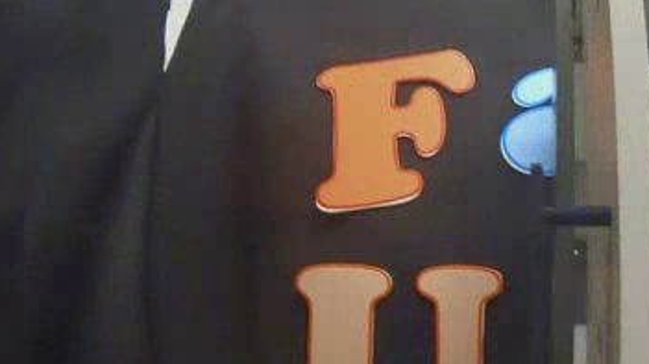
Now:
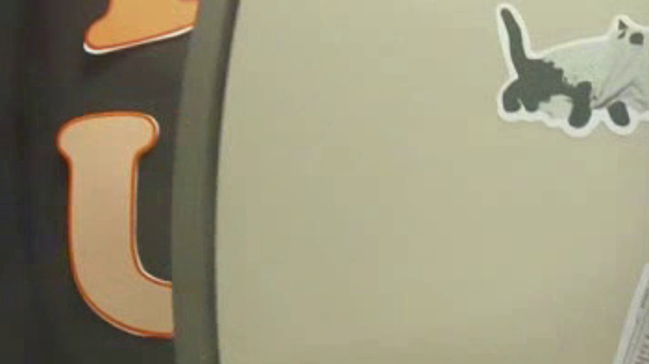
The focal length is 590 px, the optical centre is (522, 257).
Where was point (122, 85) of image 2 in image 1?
[355, 240]
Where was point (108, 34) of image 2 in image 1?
[338, 195]
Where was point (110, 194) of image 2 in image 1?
[347, 331]
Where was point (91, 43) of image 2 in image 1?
[323, 202]
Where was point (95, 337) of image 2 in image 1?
out of view
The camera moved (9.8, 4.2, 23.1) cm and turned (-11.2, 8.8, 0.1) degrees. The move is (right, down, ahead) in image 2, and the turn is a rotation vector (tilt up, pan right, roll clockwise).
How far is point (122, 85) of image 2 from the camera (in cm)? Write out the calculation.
Same point in image 1: (355, 240)
Lens distortion: too large to triangulate
Estimated depth ≈ 56.3 cm
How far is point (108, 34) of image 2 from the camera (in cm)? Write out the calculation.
Same point in image 1: (338, 195)
Lens distortion: too large to triangulate
Estimated depth ≈ 55.6 cm
